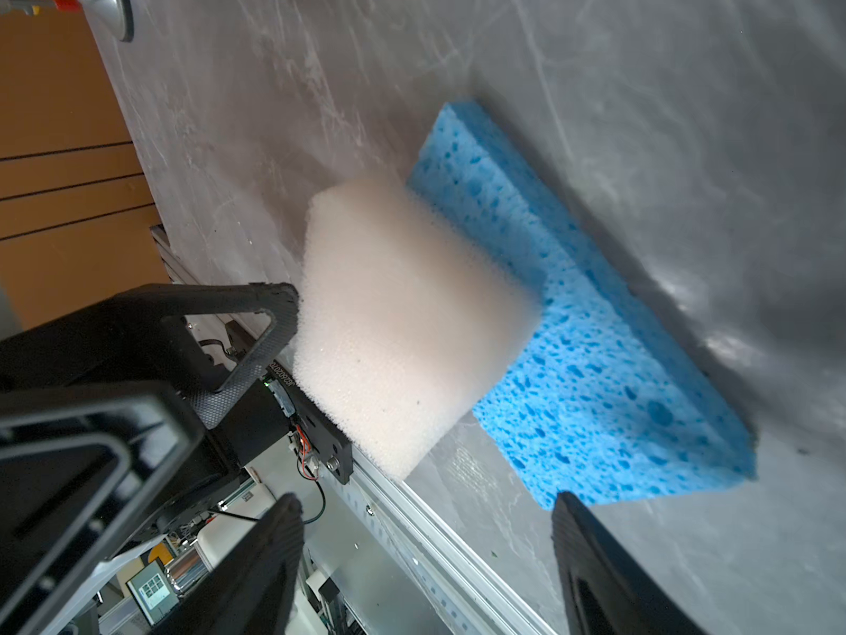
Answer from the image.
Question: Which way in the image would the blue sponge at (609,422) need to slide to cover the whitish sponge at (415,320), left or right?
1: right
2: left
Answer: 2

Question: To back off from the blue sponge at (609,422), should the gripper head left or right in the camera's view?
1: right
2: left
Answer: 2

